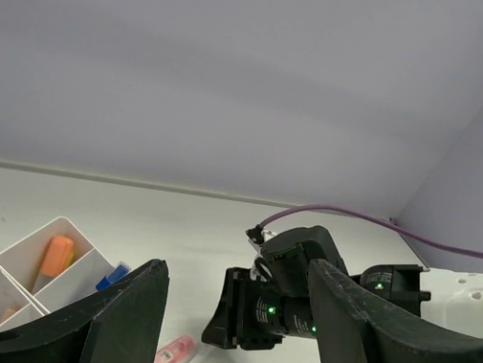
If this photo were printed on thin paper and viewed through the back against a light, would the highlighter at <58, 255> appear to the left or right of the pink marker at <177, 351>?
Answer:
right
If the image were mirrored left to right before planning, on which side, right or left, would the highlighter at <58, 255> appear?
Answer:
right
